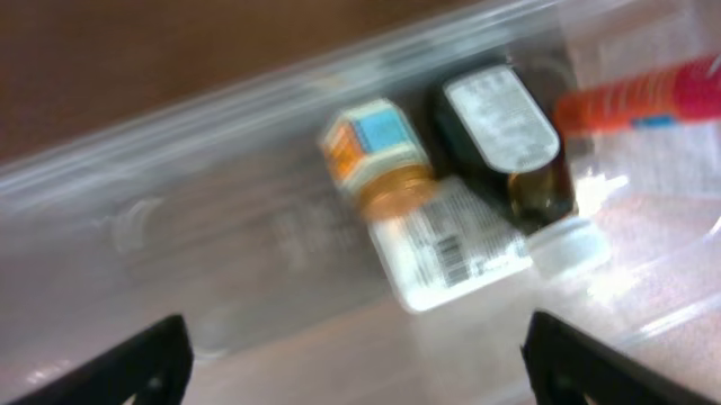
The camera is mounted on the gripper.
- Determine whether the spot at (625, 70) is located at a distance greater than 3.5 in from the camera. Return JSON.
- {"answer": true}
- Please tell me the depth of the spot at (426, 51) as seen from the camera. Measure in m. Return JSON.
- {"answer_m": 0.213}
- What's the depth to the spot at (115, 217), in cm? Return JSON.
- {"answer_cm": 20.0}
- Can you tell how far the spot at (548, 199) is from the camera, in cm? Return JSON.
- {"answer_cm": 16.0}
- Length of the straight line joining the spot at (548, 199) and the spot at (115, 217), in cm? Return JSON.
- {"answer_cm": 22.1}
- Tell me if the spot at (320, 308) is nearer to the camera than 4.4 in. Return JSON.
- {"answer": false}
